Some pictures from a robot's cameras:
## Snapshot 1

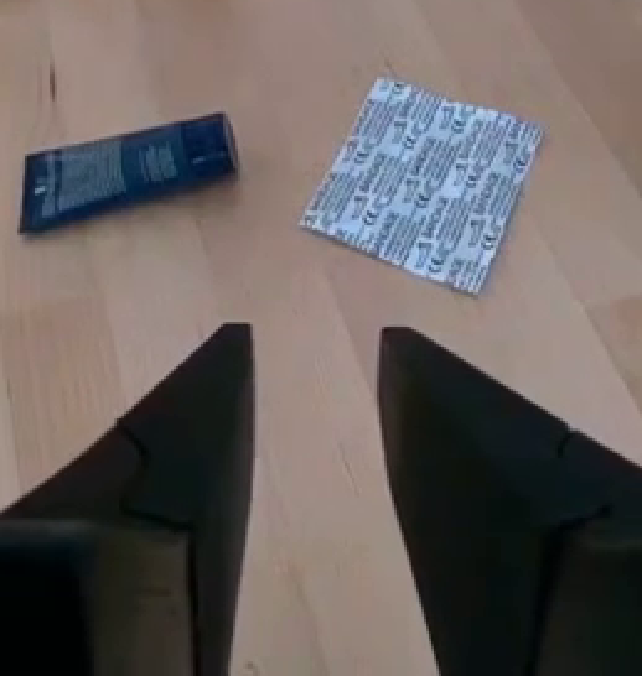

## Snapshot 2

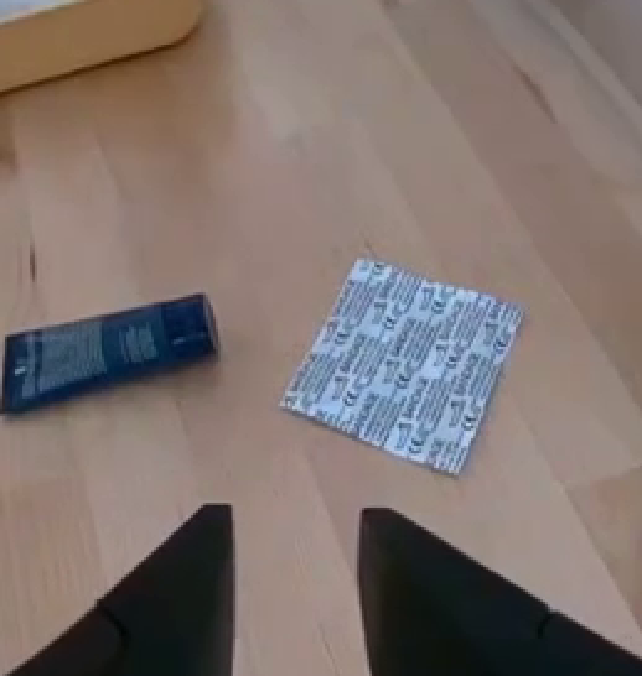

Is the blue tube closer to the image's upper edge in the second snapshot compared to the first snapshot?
No.

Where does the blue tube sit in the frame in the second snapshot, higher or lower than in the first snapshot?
Lower.

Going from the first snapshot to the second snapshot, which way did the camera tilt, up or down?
Up.

